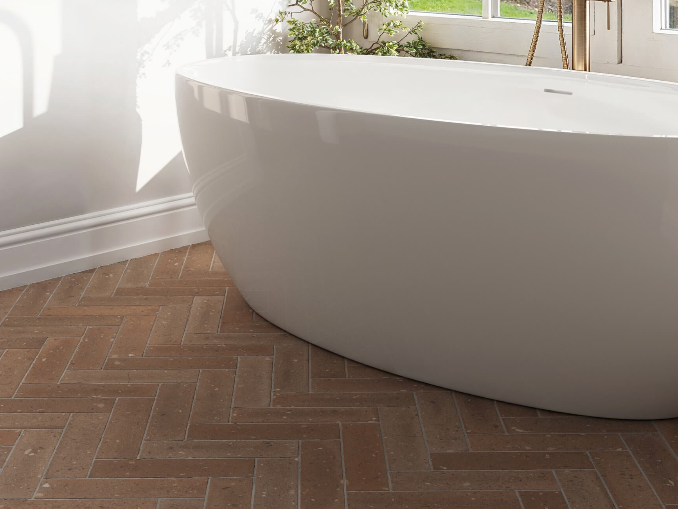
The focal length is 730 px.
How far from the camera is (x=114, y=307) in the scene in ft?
7.22

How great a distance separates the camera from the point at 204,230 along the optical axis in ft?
9.17

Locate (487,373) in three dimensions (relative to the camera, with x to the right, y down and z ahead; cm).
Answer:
(33, 27, 166)

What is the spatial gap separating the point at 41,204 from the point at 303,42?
3.85ft

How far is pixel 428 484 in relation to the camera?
142cm

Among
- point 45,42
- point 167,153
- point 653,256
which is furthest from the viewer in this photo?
point 167,153

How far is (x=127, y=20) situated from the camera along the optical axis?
2441mm

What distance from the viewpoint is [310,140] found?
1.60 m

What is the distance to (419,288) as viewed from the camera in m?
1.60

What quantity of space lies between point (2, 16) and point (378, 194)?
1366 mm

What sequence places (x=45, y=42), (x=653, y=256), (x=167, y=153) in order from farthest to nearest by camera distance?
(x=167, y=153), (x=45, y=42), (x=653, y=256)

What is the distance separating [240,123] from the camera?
174 centimetres

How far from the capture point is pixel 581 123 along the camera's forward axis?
220 centimetres

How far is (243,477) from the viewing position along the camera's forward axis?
56.5 inches

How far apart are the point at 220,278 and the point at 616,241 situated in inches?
54.5

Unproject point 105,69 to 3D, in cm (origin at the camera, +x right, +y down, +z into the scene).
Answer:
(-77, -61, 242)

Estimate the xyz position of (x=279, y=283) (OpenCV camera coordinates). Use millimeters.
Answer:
(-156, 75, 1911)

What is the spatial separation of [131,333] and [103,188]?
70cm

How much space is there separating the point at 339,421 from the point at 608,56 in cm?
160

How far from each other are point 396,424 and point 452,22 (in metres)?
1.84

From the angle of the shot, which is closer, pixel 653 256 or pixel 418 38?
pixel 653 256

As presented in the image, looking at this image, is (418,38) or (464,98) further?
(418,38)

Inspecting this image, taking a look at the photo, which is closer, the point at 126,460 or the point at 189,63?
the point at 126,460
